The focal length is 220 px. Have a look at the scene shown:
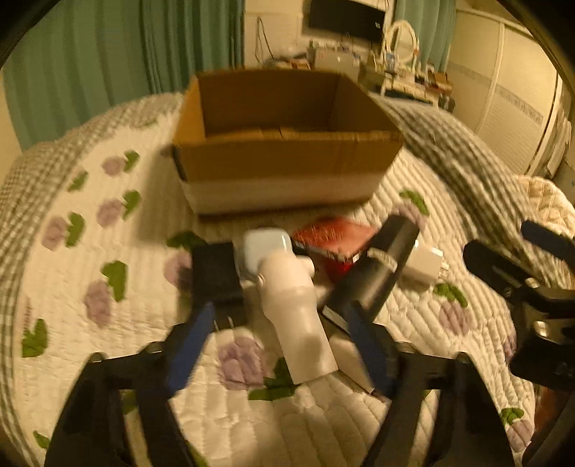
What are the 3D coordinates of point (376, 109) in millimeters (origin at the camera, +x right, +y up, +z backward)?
(123, 172, -219)

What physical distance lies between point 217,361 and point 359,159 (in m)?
0.201

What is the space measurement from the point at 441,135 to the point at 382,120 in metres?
0.199

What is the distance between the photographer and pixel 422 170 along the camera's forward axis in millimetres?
267

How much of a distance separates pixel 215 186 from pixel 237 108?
0.609 feet

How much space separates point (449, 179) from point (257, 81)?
1.065 ft

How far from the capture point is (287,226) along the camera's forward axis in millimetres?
236

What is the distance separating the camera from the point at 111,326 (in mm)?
144

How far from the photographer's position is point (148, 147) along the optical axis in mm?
281

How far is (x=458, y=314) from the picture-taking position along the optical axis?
16.5 centimetres

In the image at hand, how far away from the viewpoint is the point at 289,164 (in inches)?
6.68

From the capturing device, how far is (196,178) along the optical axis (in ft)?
0.554

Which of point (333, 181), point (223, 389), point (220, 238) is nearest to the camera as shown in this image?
point (223, 389)

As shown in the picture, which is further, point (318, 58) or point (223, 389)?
point (318, 58)

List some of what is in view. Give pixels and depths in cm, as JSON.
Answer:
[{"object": "open cardboard box", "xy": [284, 158], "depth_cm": 16.4}, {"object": "red box", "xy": [334, 241], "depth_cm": 20.1}, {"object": "white charger", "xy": [424, 266], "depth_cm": 19.0}, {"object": "long black cylinder", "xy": [377, 273], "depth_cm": 16.0}, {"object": "black adapter", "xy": [216, 273], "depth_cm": 15.4}]

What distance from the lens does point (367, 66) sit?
4.253 feet

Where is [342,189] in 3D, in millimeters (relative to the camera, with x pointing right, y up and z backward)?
(63, 55, -209)

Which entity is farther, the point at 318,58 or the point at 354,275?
the point at 318,58
